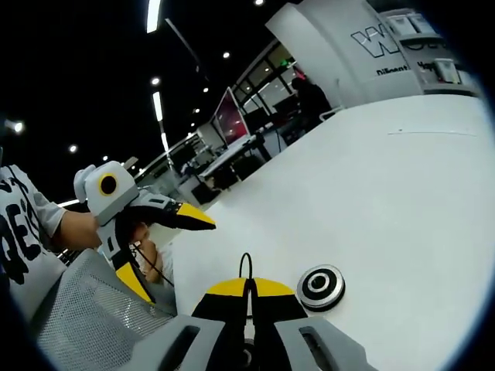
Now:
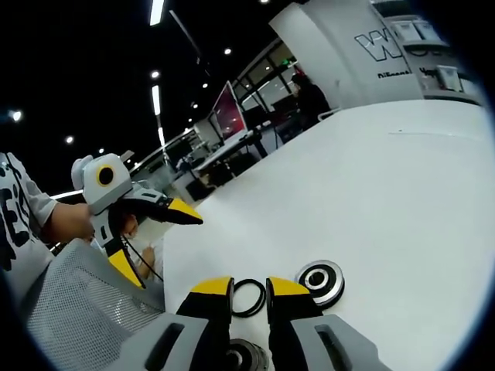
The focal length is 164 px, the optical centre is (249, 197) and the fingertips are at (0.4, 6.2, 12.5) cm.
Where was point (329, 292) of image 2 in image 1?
[329, 295]
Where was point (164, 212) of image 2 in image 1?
[173, 218]
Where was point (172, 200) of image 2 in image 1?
[181, 205]
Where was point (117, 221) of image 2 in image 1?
[125, 230]
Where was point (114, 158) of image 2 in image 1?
[117, 165]
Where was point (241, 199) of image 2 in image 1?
[247, 204]
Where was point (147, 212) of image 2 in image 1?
[156, 219]
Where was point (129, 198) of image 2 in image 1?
[136, 205]
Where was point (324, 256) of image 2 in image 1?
[326, 260]
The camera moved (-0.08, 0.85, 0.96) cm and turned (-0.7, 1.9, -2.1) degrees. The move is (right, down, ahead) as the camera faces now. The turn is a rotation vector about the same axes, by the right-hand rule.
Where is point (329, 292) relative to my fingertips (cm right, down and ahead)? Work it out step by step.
Match in image 1: (329, 295)
Lens distortion: too large to triangulate
Depth by eye ≈ 9.4 cm
Right of the camera ≈ 5.8 cm
Down from the camera ≈ 6.9 cm
Offset = (right, down, depth) - fingertips = (5.8, 6.9, 9.4) - (0.4, 6.2, 12.5) = (5.4, 0.7, -3.1) cm
Is that point where the fingertips would close? no
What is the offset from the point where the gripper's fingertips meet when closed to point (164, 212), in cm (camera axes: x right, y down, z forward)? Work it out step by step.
Match in image 1: (173, 218)
Lens distortion: small
Without the rotation = (173, 218) rotated by (0.7, -1.9, 2.1) degrees = (166, 213)
Shift in x = 166 - 164 = 2 px, too small to triangulate
Depth by eye ≈ 19.0 cm
Right of the camera ≈ -10.9 cm
Down from the camera ≈ 1.9 cm
Offset = (right, down, depth) - fingertips = (-10.9, 1.9, 19.0) - (0.4, 6.2, 12.5) = (-11.3, -4.3, 6.5) cm
Is that point where the fingertips would close? no
